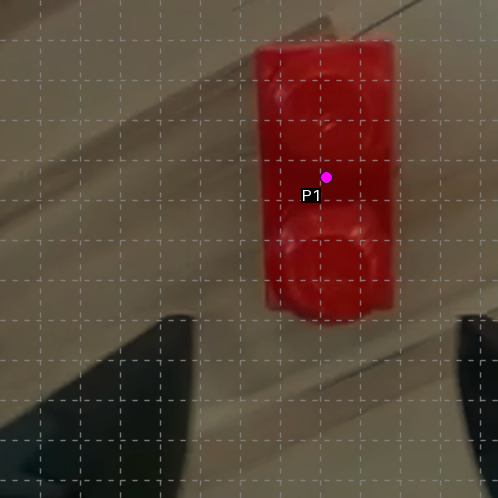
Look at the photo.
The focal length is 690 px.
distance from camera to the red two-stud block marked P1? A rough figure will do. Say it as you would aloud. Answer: one hundred forty-two millimetres
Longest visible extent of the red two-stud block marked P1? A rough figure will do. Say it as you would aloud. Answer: fifty-seven millimetres
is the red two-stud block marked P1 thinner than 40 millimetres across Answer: yep
